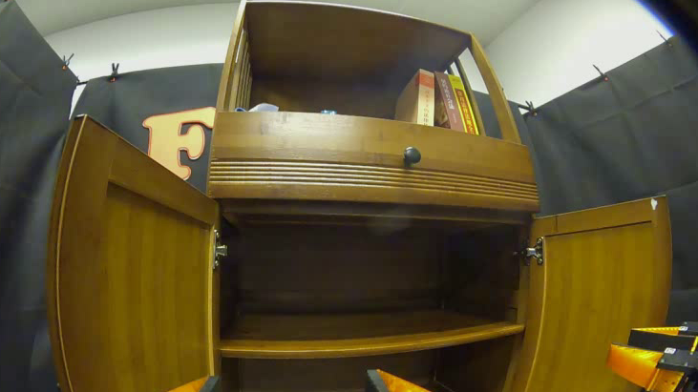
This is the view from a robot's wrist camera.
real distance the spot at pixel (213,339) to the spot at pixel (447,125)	67.6 cm
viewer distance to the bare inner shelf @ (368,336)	44.3 cm
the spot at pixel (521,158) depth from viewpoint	51.1 cm
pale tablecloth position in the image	Pale tablecloth not found
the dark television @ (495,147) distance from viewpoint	Dark television not found
